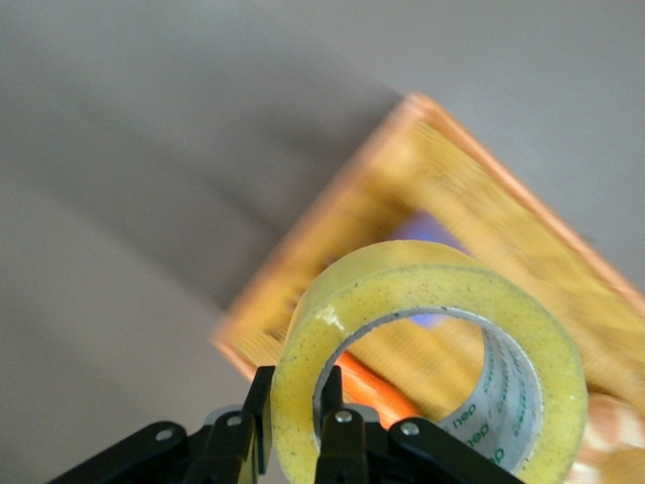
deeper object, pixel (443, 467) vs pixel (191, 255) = Pixel (191, 255)
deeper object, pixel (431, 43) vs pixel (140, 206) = Pixel (140, 206)
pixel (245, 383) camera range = 0.45m
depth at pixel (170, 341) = 0.46m
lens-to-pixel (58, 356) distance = 0.50m
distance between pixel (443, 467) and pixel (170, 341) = 0.42m
